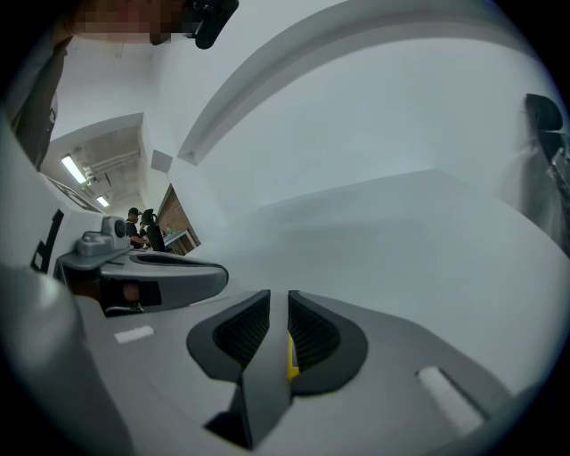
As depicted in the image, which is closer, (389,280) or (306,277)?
(389,280)

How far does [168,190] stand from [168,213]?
120.7 centimetres

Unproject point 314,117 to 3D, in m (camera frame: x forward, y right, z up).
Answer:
(0.512, 0.140, 0.502)

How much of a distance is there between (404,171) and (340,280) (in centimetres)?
59.3

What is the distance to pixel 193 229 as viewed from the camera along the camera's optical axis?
142.8cm

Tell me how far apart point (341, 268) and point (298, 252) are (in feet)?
0.329

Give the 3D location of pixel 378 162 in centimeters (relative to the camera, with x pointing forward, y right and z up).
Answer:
(47.7, 40.6, 27.5)

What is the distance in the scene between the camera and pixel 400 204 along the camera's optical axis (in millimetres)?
265

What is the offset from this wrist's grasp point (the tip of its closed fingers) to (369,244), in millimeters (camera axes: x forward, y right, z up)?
(99, 151, 22)

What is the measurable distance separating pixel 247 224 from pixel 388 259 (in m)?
0.555

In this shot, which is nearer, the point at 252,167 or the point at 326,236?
the point at 326,236

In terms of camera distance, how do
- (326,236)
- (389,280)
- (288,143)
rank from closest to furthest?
(389,280)
(326,236)
(288,143)

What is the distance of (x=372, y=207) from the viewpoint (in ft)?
1.017

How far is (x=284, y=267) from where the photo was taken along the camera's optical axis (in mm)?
244

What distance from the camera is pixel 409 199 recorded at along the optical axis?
265 millimetres

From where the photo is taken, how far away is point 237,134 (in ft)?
2.459

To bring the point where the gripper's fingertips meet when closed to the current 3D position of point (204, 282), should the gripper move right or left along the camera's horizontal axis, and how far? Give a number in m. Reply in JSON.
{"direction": "left", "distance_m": 0.062}

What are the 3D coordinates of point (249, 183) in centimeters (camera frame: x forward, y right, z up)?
(89.7, -24.0, 30.2)

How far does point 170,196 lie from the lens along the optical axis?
1.979 meters

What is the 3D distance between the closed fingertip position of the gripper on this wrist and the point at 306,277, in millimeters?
107

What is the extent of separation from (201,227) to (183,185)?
0.456 meters

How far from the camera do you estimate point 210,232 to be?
1.256 m

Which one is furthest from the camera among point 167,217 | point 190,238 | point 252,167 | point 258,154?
point 167,217

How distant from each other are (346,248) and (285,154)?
2.067 feet

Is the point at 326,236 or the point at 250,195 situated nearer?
the point at 326,236

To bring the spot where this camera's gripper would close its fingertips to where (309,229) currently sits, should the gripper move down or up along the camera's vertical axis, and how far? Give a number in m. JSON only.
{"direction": "up", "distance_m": 0.045}

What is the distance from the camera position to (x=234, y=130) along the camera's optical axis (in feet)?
2.445
